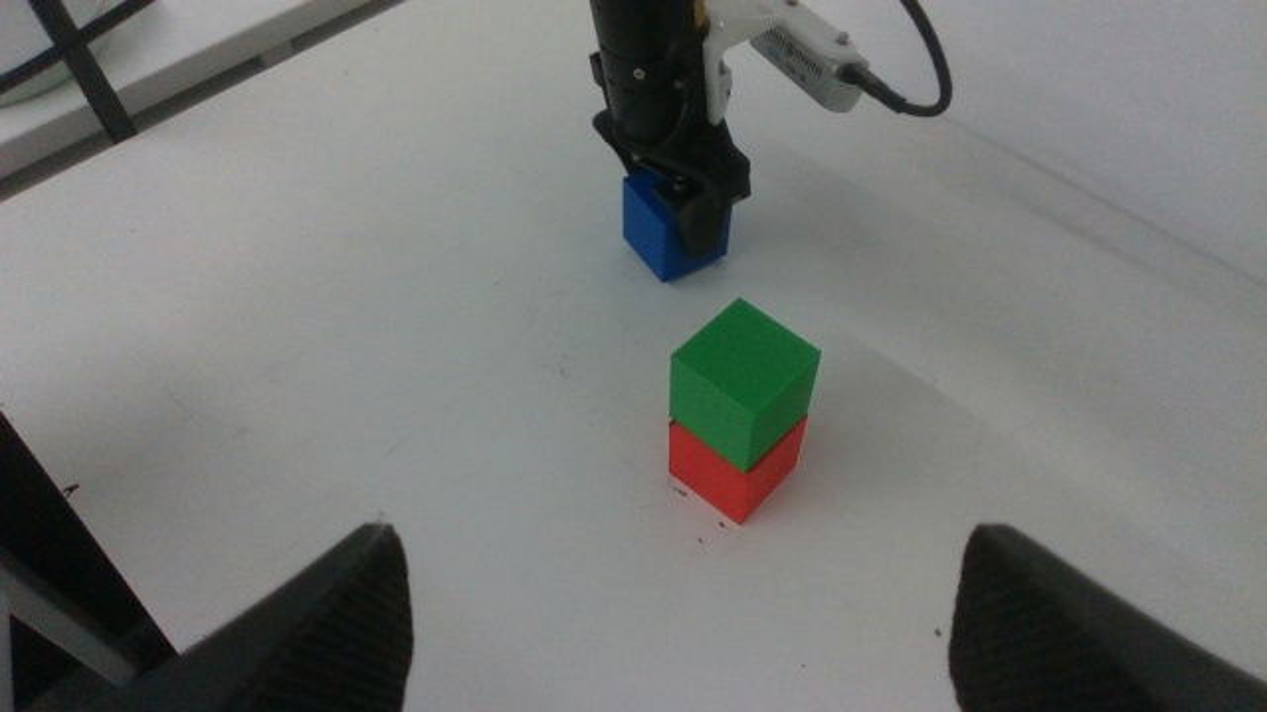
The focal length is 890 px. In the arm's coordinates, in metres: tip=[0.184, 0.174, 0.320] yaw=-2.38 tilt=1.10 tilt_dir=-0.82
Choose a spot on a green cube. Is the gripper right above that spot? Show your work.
Green cube: pixel (745, 364)
Spot straight below the gripper: below the picture
Error right in the picture: about 0.048 m
Error up in the picture: about 0.217 m
Picture right, in the arm's axes = (cos(yaw), sin(yaw)) = (cos(-2.38), sin(-2.38)) = (-0.724, -0.690)
Picture up, in the arm's axes = (-sin(yaw), cos(yaw)) = (0.690, -0.724)
Move = error right * picture right + error up * picture up = 0.048 * (-0.724, -0.690) + 0.217 * (0.690, -0.724) = (0.115, -0.190) m
Goal = tip + move = (0.184, 0.174) + (0.115, -0.190) = (0.299, -0.016) m
Distance to move = sqrt(0.115^2 + (-0.190)^2) = 0.222 m
Lined up (within 0.02 m)? 0.222 >= 0.02, so no
